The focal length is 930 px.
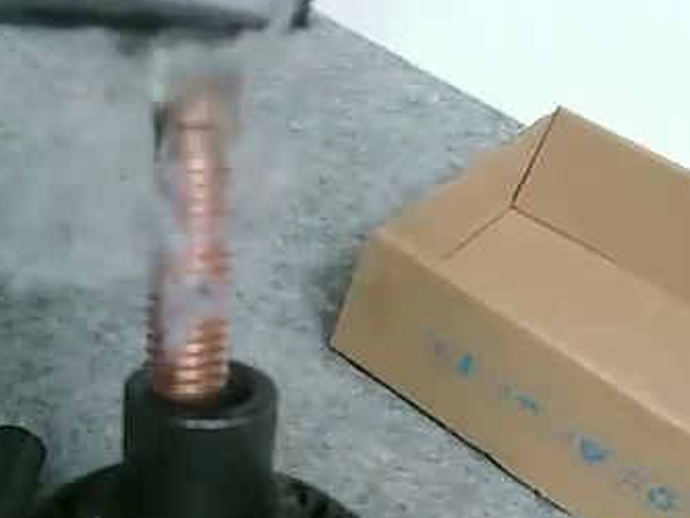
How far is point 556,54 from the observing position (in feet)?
1.641

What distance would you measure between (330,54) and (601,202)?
186 millimetres

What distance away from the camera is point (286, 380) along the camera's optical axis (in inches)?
12.24

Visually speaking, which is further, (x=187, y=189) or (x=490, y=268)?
(x=490, y=268)

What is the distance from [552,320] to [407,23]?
0.229m

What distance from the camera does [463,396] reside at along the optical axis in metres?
0.300

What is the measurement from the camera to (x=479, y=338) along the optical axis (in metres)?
0.288

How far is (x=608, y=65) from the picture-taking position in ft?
1.600

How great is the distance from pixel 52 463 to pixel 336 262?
0.154m

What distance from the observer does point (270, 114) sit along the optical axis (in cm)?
46.0

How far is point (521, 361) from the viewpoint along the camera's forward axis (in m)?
0.283

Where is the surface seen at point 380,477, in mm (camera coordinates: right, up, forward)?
(11, -67, 286)

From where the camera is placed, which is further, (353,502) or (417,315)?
(417,315)

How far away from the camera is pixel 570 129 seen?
0.414 meters

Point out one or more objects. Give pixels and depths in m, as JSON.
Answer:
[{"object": "black sleeve", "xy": [202, 506], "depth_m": 0.111}, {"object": "cardboard box", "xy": [593, 390], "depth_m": 0.273}]

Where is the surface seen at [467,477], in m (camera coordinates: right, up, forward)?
(0.038, -0.069, 0.297)

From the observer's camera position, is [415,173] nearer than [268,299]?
No

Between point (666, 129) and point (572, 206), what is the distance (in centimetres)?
8.8
